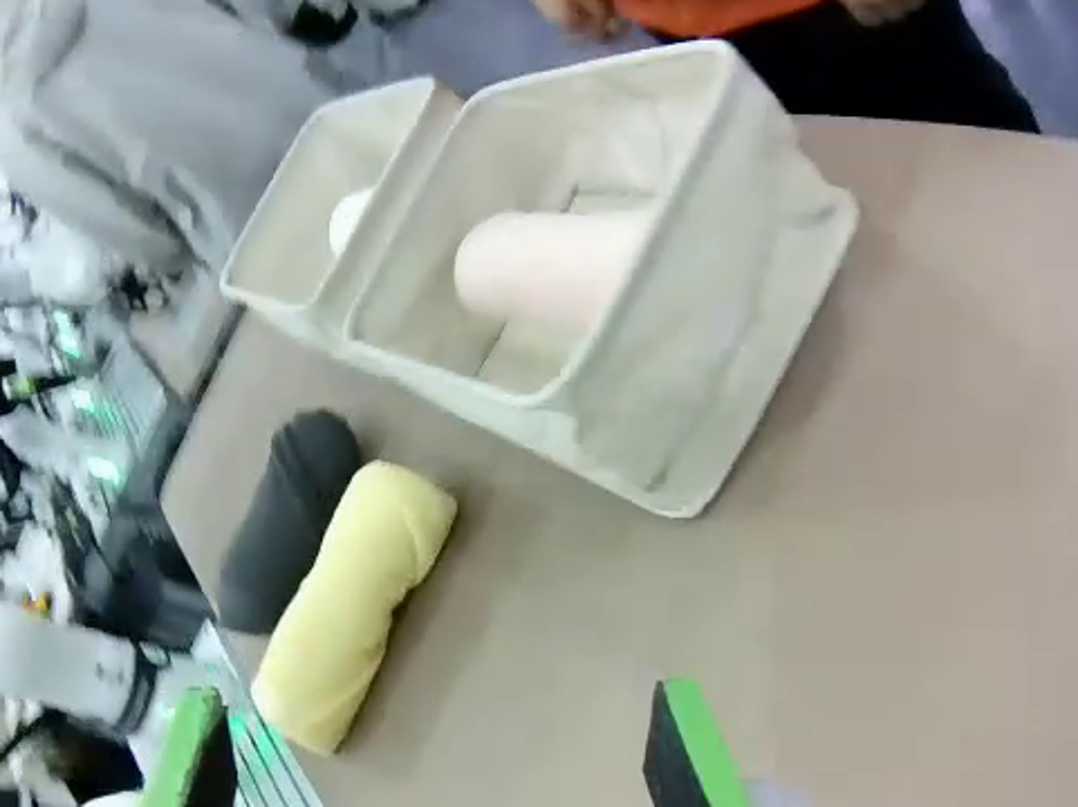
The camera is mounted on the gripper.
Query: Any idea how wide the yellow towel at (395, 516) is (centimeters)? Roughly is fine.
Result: Looks like 7 centimeters.
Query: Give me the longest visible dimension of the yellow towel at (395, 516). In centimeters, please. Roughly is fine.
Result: It measures roughly 21 centimeters.
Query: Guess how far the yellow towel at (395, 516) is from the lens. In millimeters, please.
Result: I'd say 560 millimeters.
